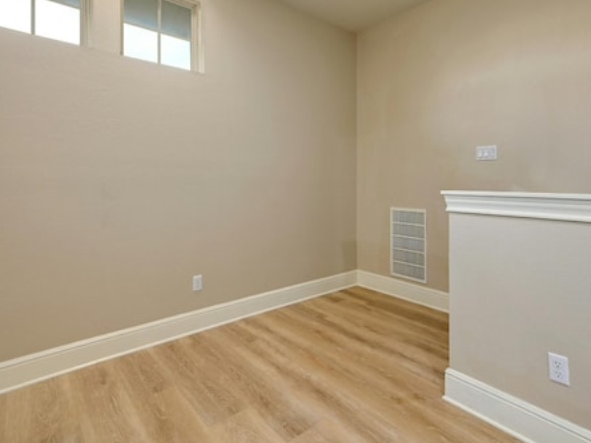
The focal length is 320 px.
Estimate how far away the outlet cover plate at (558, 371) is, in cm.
136.8
